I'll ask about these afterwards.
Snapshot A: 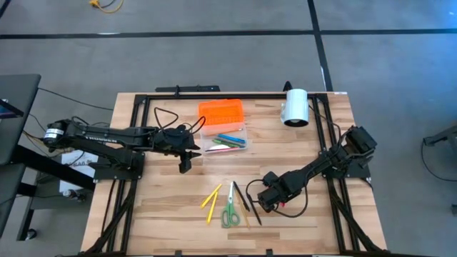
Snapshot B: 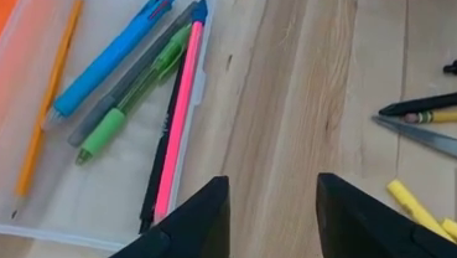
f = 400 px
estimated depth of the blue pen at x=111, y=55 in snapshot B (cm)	28.9
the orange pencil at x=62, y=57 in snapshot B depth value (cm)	29.4
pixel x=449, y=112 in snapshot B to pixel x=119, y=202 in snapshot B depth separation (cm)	4.7
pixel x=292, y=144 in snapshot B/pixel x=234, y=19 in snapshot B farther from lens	pixel x=234, y=19 in snapshot B
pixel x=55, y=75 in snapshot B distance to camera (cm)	28.7
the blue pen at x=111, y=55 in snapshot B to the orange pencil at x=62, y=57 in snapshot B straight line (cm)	3.7
